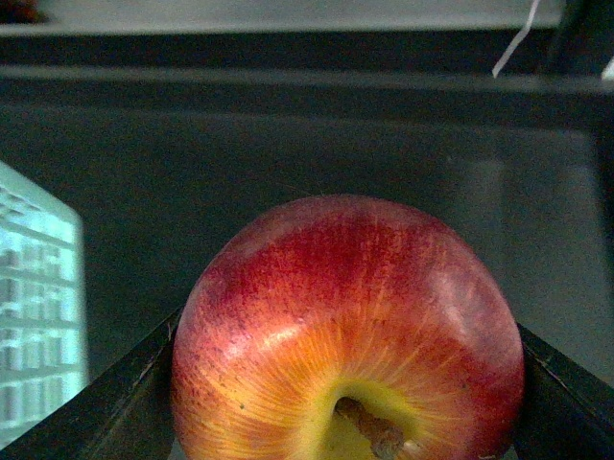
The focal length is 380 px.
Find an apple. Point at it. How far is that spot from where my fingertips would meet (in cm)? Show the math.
Where the fingertips would meet: at (337, 320), depth ≈ 10.0 cm
Apple: at (345, 325), depth ≈ 6.1 cm
Forward = object depth - fingertip depth = 6.1 - 10.0 = -3.9 cm
Right of the fingertips ≈ -0.2 cm
Down from the fingertips ≈ -0.8 cm
Total distance = √(forward² + right² + down²) = √((-3.9)² + (-0.2)² + (-0.8)²) = 4.0 cm
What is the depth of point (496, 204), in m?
0.475
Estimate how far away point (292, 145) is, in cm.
56.6
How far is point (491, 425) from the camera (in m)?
0.066
